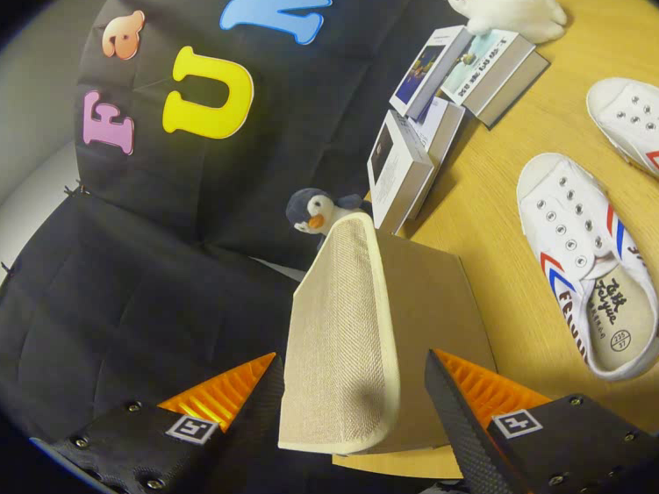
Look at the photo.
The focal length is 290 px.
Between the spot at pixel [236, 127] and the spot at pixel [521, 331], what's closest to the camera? The spot at pixel [521, 331], by the look of it.
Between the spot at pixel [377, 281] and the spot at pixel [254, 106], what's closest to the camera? The spot at pixel [377, 281], by the look of it.
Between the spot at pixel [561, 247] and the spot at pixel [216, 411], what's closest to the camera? The spot at pixel [216, 411], by the look of it.
